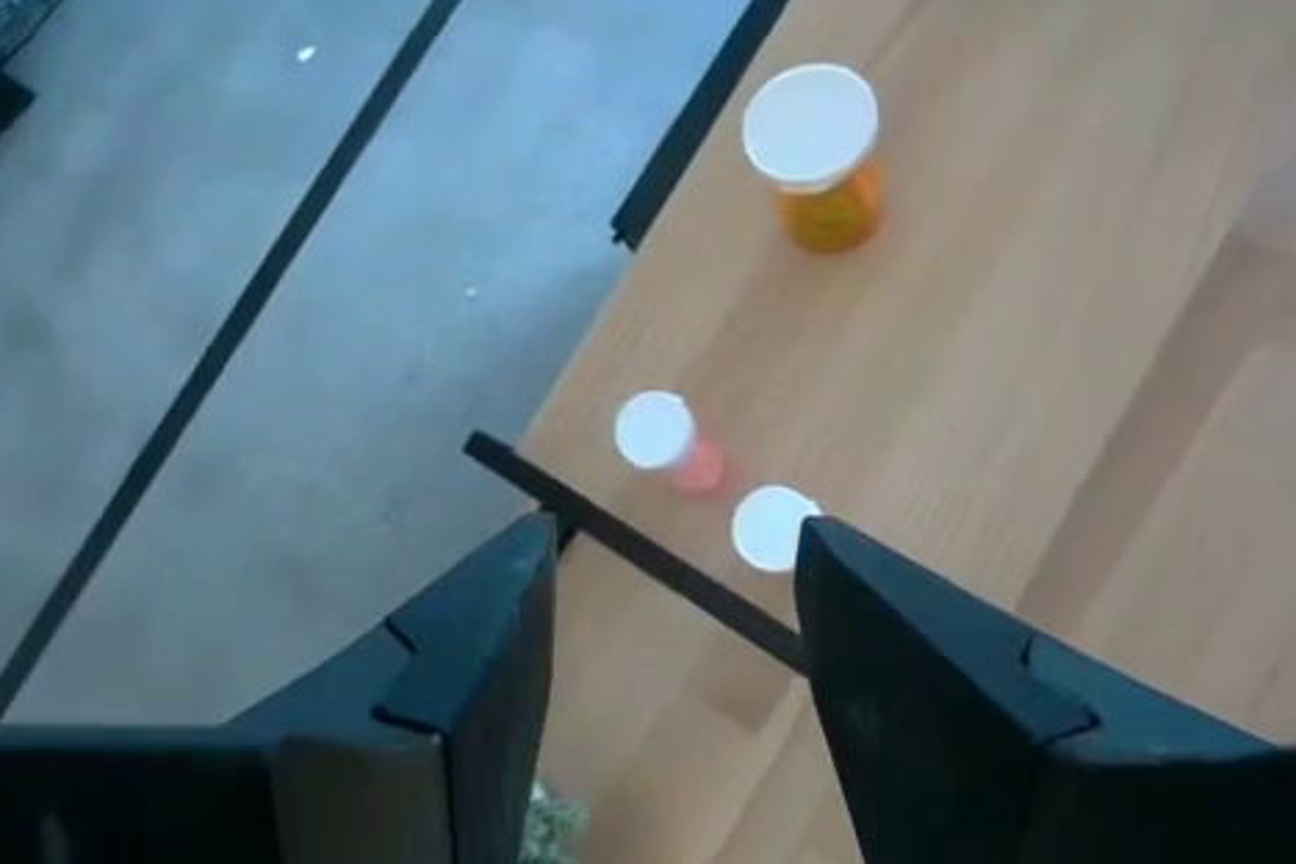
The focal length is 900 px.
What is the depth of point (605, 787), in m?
0.474
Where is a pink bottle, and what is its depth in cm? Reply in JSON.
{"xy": [660, 441], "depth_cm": 29.1}
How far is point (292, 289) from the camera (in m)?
1.649
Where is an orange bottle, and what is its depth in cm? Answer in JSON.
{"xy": [815, 106], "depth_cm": 29.8}
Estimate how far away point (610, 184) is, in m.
1.462
